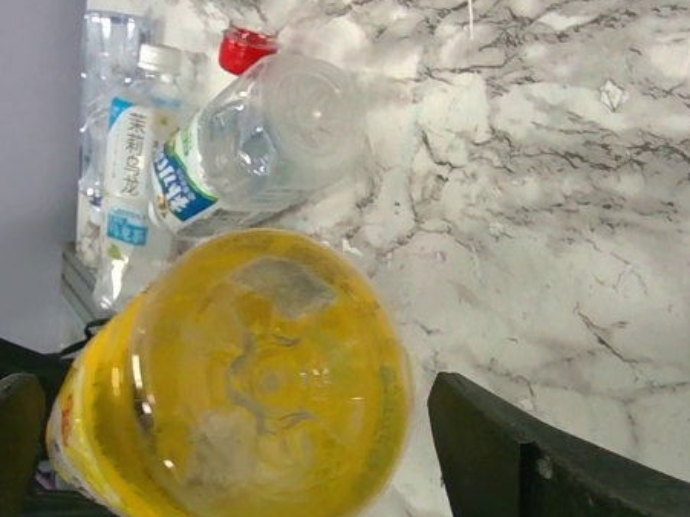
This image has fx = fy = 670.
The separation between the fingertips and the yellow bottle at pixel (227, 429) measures 2 centimeters.
